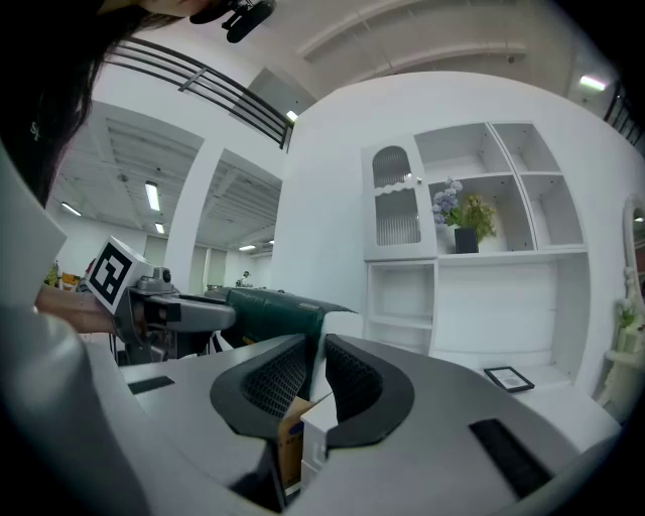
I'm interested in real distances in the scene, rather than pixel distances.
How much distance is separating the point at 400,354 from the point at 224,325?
16.0 cm

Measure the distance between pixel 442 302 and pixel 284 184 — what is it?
1.834 metres

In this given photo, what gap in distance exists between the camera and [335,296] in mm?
1004

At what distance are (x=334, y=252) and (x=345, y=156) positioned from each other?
2.730 ft

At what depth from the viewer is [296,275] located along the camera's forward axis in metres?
1.278

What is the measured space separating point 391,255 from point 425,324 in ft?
0.979

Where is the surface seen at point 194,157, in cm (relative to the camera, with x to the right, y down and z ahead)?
(-140.0, -110.1, 118.9)

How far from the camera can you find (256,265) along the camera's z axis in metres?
5.633

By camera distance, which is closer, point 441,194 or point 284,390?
point 284,390

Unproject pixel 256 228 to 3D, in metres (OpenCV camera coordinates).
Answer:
(-1.736, -0.790, 3.827)

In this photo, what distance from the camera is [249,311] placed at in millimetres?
135

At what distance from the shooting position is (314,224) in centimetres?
123.7

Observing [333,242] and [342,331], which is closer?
[342,331]

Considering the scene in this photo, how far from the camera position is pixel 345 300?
3.124ft

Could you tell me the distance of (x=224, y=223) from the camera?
3.523m

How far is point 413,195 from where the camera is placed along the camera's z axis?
554 mm

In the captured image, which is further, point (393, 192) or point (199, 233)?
point (199, 233)

